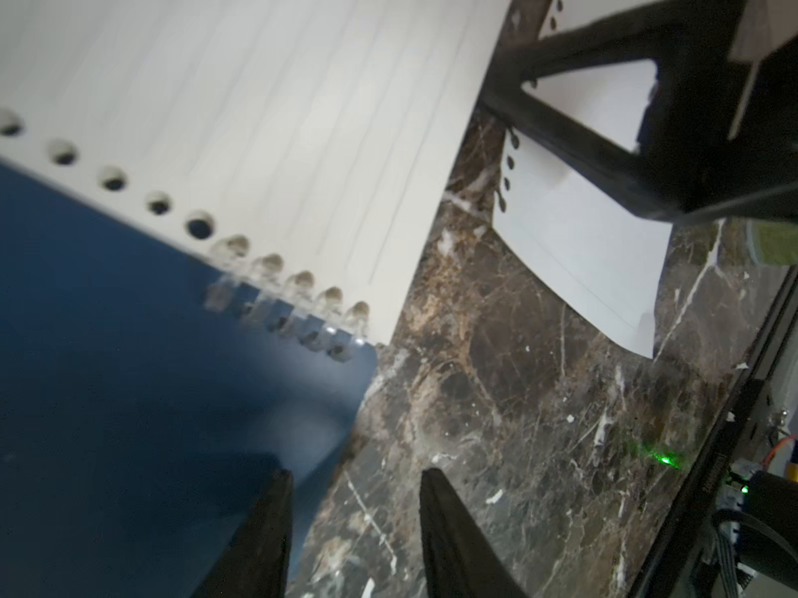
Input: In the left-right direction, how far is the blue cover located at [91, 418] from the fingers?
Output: left 6.1 centimeters
